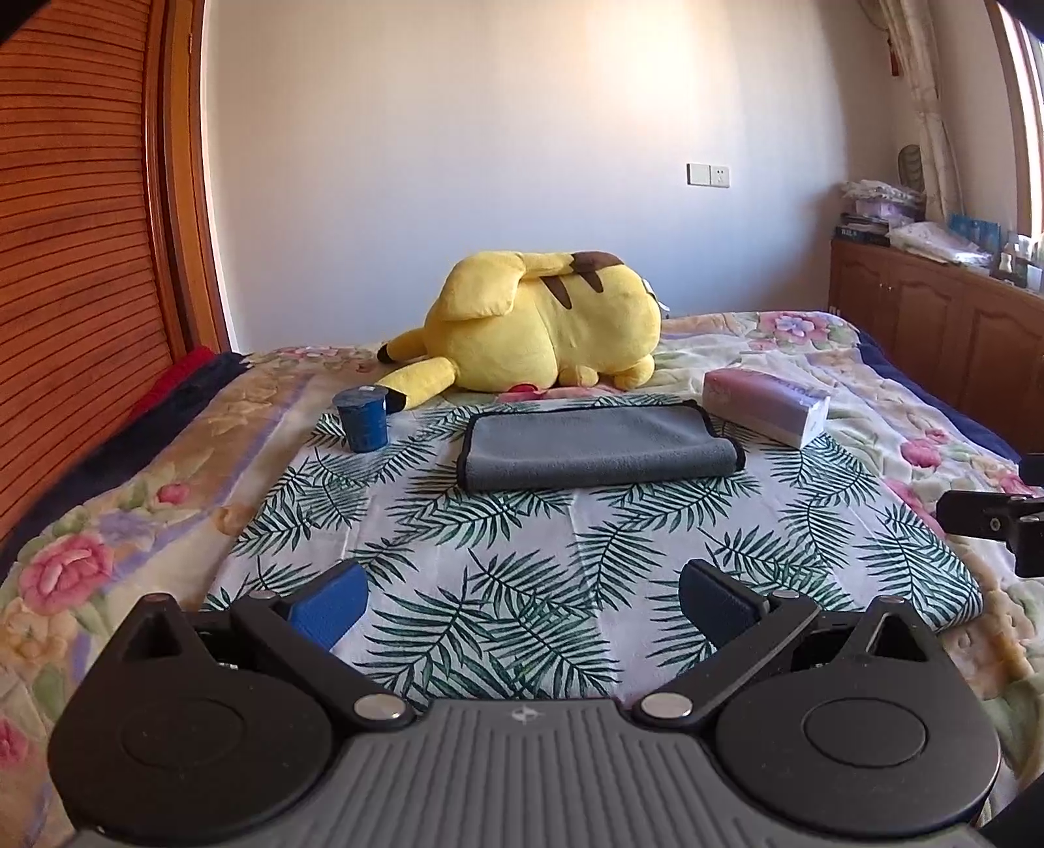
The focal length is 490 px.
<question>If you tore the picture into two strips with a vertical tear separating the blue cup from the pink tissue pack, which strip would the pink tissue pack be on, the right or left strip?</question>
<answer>right</answer>
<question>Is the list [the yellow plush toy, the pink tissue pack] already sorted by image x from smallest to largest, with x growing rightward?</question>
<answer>yes</answer>
